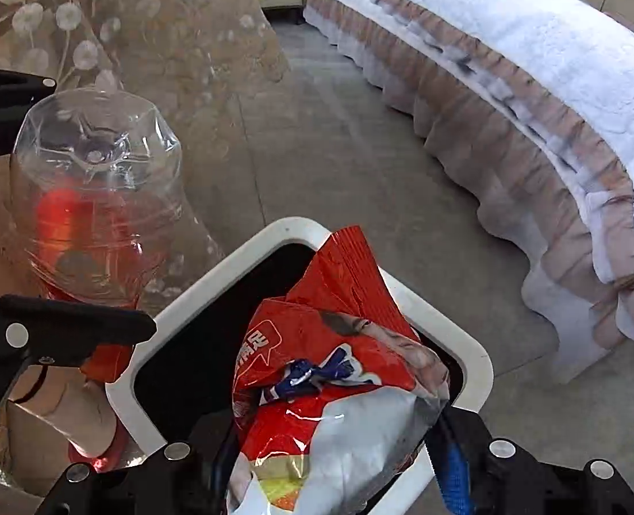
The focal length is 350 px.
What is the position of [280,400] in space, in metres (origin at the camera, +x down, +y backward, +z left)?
(0.030, -0.069, 0.008)

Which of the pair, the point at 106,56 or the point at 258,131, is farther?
the point at 258,131

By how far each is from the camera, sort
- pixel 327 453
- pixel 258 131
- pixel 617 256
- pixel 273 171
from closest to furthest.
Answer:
pixel 327 453, pixel 617 256, pixel 273 171, pixel 258 131

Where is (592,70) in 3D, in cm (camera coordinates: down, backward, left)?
(-26.0, -30.8, -34.9)

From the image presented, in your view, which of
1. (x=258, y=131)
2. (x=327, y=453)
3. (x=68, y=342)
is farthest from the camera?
(x=258, y=131)

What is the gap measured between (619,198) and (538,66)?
24.2cm

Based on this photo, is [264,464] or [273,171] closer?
[264,464]

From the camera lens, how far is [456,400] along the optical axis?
203 mm

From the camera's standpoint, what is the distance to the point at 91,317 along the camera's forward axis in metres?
0.087

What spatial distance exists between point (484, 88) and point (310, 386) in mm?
642

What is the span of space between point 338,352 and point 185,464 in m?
0.043

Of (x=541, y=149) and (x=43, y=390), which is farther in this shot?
(x=541, y=149)

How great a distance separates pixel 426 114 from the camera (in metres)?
0.781

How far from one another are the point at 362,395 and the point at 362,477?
16mm

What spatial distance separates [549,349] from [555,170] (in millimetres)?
314

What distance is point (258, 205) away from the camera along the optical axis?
27.94 inches

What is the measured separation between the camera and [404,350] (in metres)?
0.075

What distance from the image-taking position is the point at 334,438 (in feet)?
0.198

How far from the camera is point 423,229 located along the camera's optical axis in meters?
0.676

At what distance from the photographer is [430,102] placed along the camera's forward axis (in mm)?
747

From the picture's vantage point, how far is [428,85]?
2.385ft

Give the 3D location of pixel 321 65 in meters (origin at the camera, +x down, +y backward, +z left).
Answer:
(-0.706, -1.161, -0.006)

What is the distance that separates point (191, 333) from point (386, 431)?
0.208 meters
